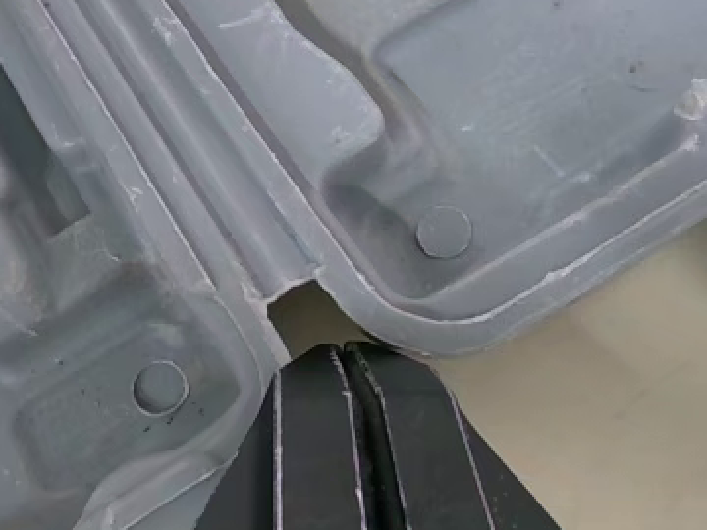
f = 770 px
- What is the depth value of the point at (696,156)?
- 9.8 cm.
- Which of the point at (291,14) and the point at (295,189) is at the front, depth-wise?
- The point at (295,189) is closer to the camera.
- Camera distance of the point at (40,320)?
- 10.2 cm or so.
- Quick check: how far is the point at (289,42) from the point at (40,320)?
- I'd say 5.1 cm.
